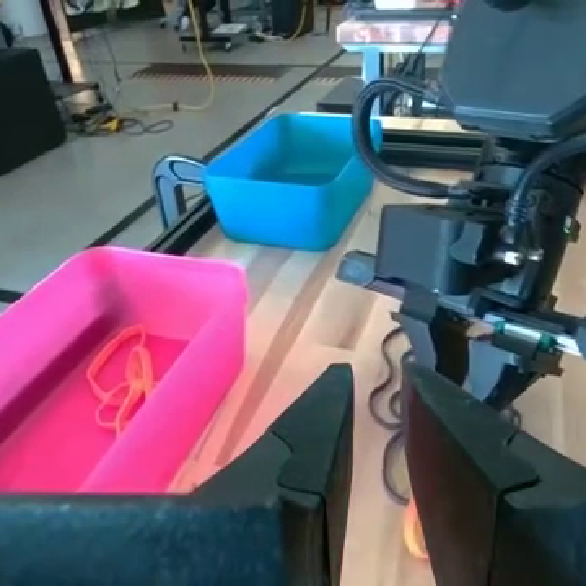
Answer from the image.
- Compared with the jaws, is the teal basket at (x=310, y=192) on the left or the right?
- For the teal basket at (x=310, y=192), it's left.
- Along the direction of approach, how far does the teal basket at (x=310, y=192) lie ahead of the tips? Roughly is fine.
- About 34 cm along the axis.
